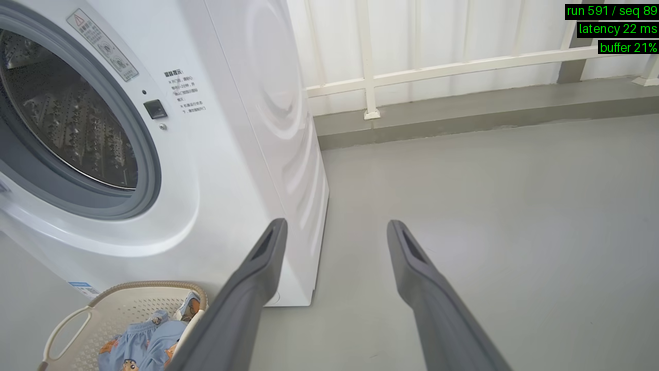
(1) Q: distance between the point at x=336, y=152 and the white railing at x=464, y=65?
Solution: Roughly 61.2 cm.
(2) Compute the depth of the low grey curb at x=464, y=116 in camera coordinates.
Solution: Roughly 100.5 cm.
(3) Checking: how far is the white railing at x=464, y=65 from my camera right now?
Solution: Roughly 100.2 cm.
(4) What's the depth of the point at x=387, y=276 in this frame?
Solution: Roughly 57.6 cm.
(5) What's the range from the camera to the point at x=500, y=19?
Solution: Roughly 92.0 cm.
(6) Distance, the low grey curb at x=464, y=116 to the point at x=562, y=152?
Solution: Roughly 34.1 cm.
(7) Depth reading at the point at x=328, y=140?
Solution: Roughly 110.2 cm.
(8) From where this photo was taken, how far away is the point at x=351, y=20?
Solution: Roughly 96.3 cm.
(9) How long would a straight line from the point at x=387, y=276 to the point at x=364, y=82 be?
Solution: Roughly 77.9 cm.
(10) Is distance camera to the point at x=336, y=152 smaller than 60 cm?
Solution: No.
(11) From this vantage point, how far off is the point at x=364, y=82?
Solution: Roughly 104.3 cm.
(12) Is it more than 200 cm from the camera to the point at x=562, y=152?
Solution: No.
